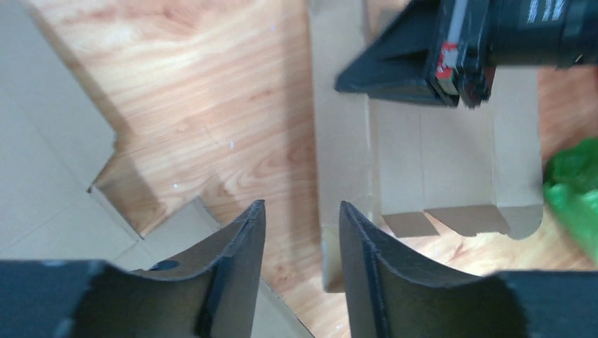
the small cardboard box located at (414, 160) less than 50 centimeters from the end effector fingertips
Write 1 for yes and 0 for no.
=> 1
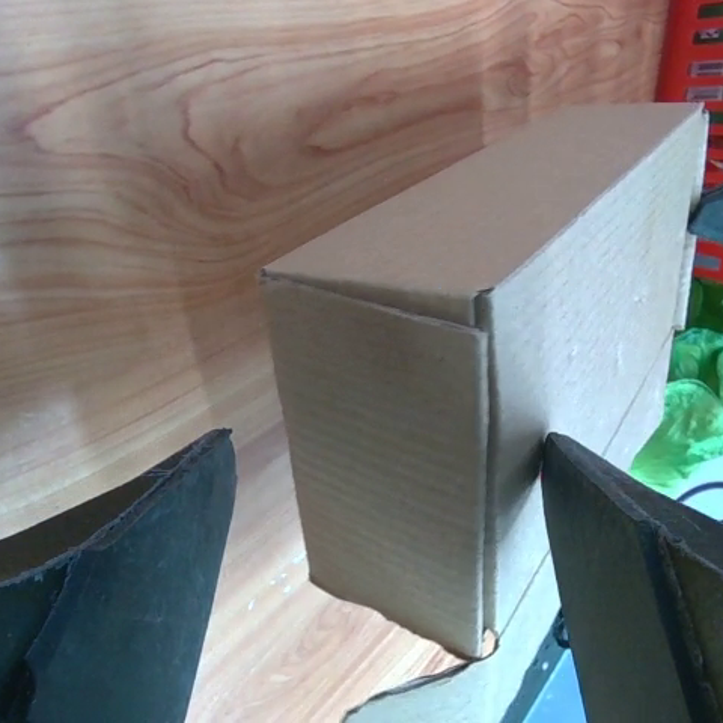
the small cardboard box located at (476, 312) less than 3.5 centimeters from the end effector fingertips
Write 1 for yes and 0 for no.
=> 0
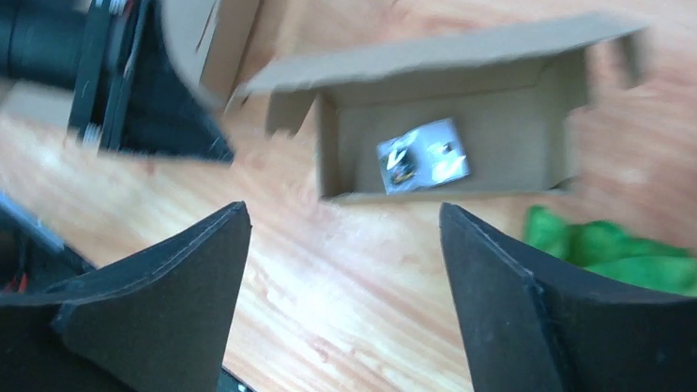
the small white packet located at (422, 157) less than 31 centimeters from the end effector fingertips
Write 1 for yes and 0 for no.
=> 1
